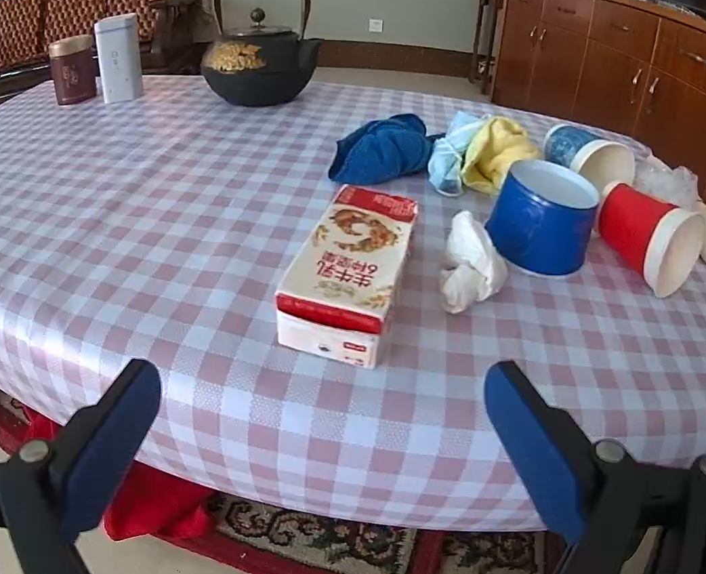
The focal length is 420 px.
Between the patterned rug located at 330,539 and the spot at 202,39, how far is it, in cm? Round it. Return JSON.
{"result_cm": 271}

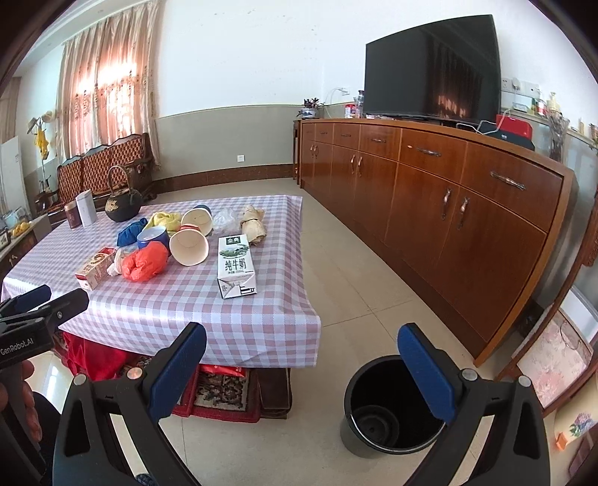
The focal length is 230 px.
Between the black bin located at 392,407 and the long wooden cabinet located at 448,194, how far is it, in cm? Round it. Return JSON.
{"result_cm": 77}

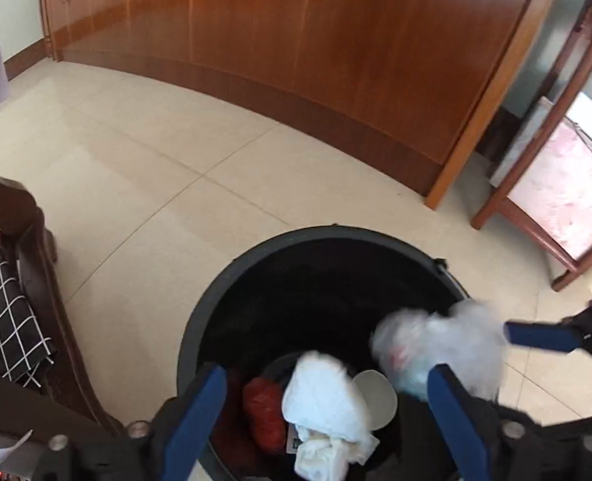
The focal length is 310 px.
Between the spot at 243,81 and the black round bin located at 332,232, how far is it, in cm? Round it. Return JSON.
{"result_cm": 68}

